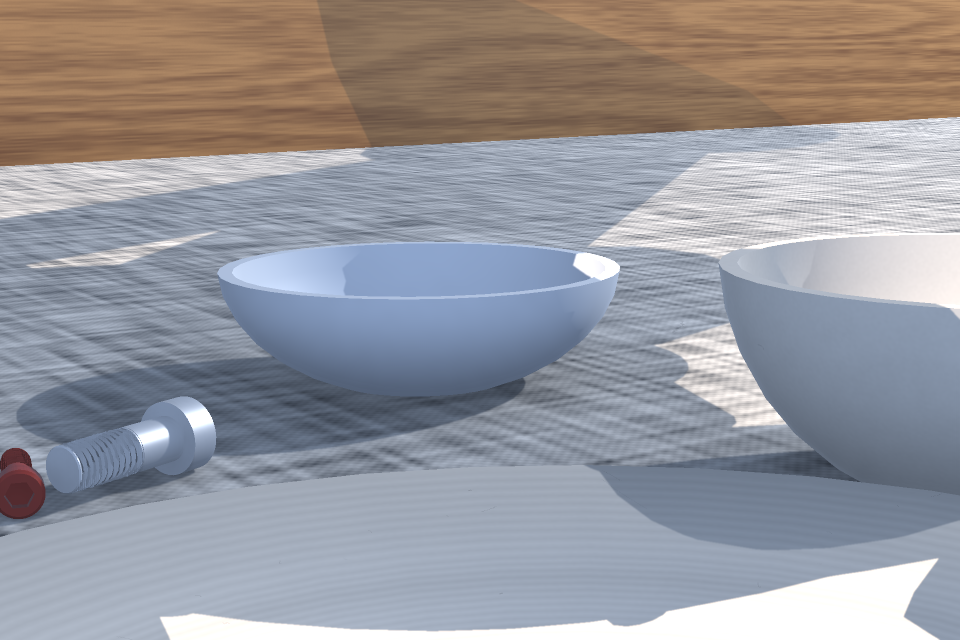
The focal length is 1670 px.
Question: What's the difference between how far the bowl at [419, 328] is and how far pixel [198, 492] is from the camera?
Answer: The gap is 4.3 cm.

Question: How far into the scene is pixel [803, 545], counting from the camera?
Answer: Looks like 20.2 cm.

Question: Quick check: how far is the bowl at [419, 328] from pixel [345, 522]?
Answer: That's roughly 10.6 cm.

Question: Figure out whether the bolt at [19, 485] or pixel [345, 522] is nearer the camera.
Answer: Looks like pixel [345, 522].

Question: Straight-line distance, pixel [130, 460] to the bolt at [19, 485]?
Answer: Just about 1.8 cm.

